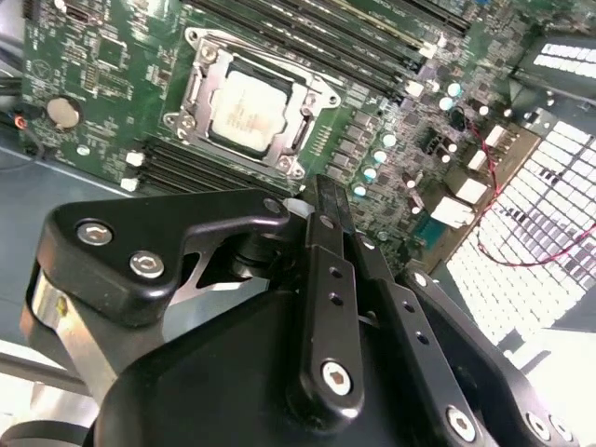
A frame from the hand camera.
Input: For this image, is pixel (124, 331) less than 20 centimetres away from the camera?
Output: yep
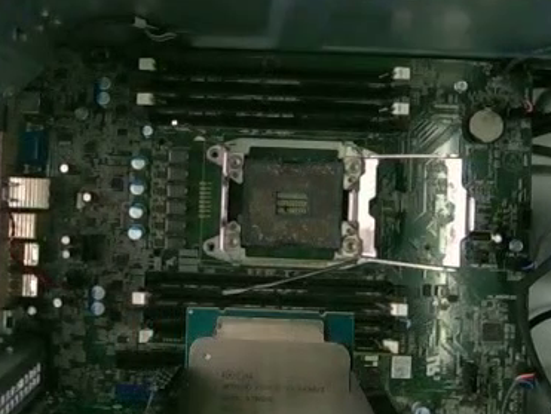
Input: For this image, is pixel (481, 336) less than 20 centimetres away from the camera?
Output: nope
